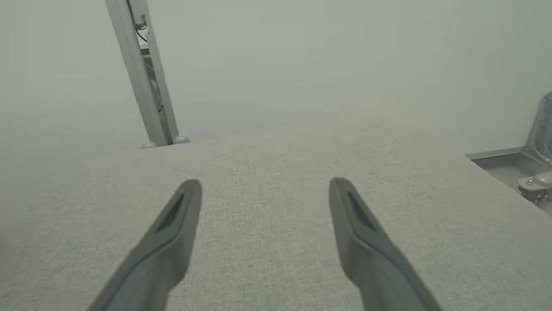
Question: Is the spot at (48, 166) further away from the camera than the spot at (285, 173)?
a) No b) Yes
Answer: b

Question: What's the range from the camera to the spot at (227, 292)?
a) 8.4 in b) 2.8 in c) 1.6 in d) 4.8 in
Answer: a

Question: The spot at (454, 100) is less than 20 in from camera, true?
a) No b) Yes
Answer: a

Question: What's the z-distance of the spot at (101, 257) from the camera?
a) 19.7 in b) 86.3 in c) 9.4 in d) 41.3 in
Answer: c

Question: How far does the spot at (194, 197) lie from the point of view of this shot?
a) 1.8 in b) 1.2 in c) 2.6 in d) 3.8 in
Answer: d

